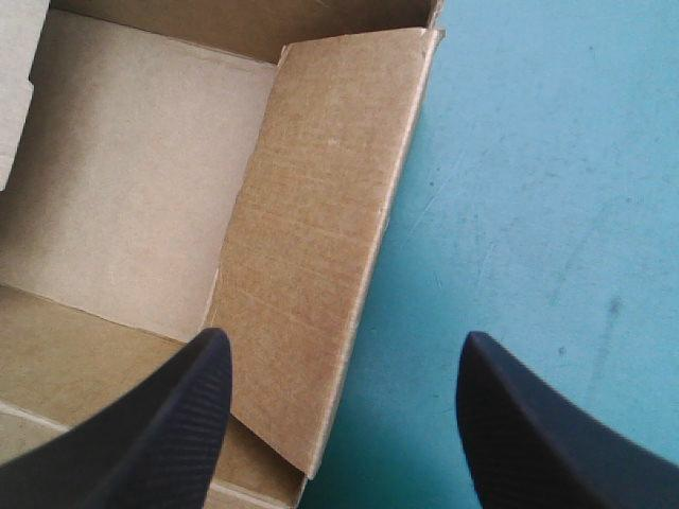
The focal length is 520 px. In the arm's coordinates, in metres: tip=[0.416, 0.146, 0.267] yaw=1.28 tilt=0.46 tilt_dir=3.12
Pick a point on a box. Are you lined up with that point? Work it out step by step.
Box: pixel (206, 164)
Going straight down, the gripper lands at: (380, 312)
Offset right in the image ≈ -0.107 m
Offset up in the image ≈ 0.087 m
Image right, in the arm's axes = (cos(yaw), sin(yaw)) = (cos(1.28), sin(1.28)) = (0.287, 0.958)
Image up, in the arm's axes = (-sin(yaw), cos(yaw)) = (-0.958, 0.287)
Move = offset right × image right + offset up × image up = -0.107 × (0.287, 0.958) + 0.087 × (-0.958, 0.287) = (-0.114, -0.078) m
New position = tip + move = (0.416, 0.146) + (-0.114, -0.078) = (0.302, 0.068) m
Length of the move = √((-0.114)² + (-0.078)²) = 0.138 m
Lined up (within 0.02 m)? 0.138 ≥ 0.02, so no
